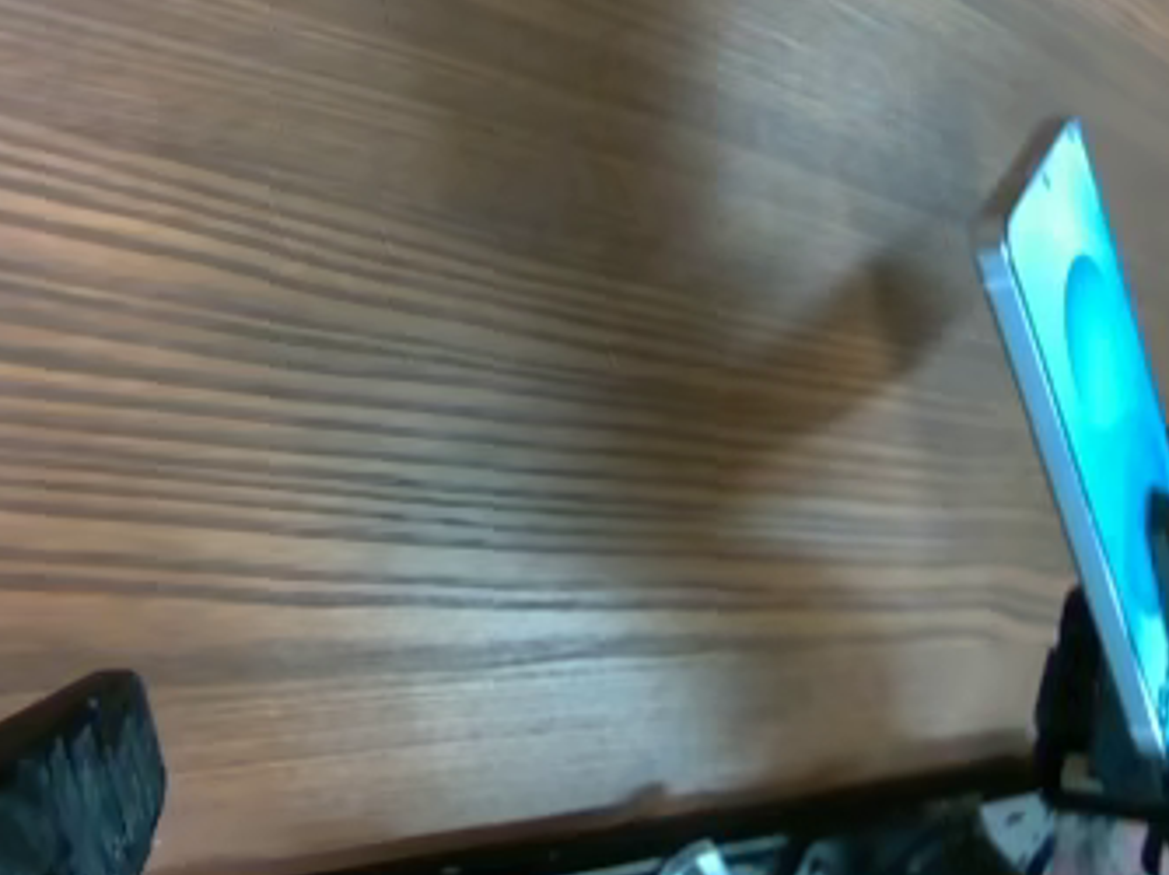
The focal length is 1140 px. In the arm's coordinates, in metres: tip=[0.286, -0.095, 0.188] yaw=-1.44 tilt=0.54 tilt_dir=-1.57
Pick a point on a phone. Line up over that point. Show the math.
Phone: pixel (1048, 257)
Spot straight below the gripper: (237, 77)
Offset right in the picture ≈ 0.138 m
Offset up in the picture ≈ -0.030 m
Picture right, in the arm's axes = (cos(yaw), sin(yaw)) = (cos(-1.44), sin(-1.44)) = (0.130, -0.991)
Picture up, in the arm's axes = (-sin(yaw), cos(yaw)) = (0.991, 0.130)
Move = offset right × picture right + offset up × picture up = 0.138 × (0.130, -0.991) + (-0.030) × (0.991, 0.130) = (-0.012, -0.141) m
Goal = tip + move = (0.286, -0.095) + (-0.012, -0.141) = (0.274, -0.236) m
Length of the move = √((-0.012)² + (-0.141)²) = 0.142 m
Lined up already (within 0.02 m)? 0.142 ≥ 0.02, so no
